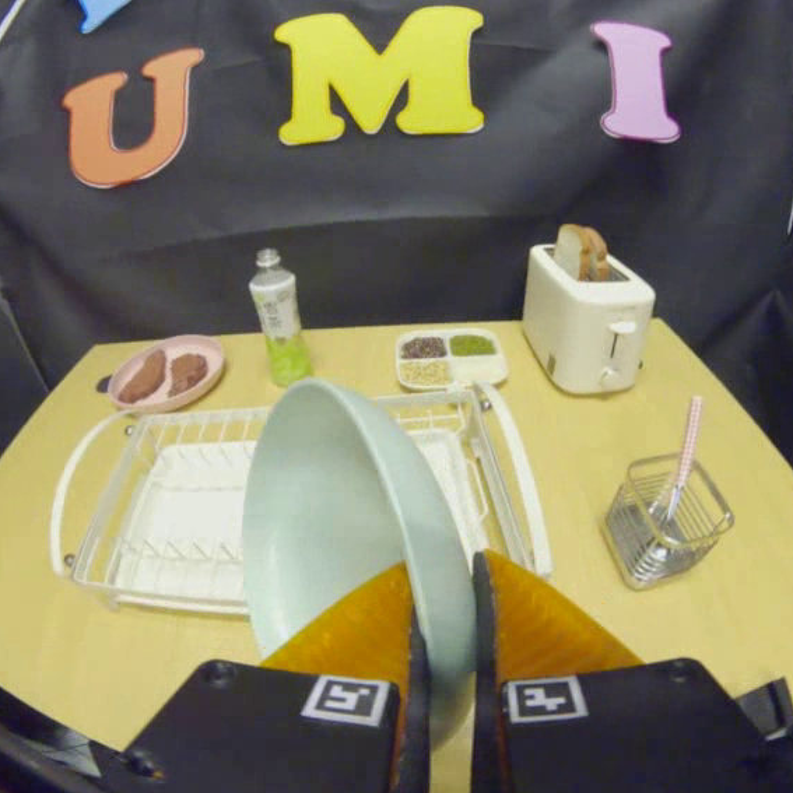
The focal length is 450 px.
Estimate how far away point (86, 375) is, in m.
0.65
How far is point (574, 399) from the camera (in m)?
0.61
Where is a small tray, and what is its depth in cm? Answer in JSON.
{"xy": [428, 371], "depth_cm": 64.2}
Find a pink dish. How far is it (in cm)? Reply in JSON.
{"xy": [193, 343], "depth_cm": 70.5}
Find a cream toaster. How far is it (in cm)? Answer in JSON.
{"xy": [585, 322], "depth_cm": 54.4}
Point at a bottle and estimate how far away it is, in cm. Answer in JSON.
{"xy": [273, 283], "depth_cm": 53.8}
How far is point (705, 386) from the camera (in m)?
0.65
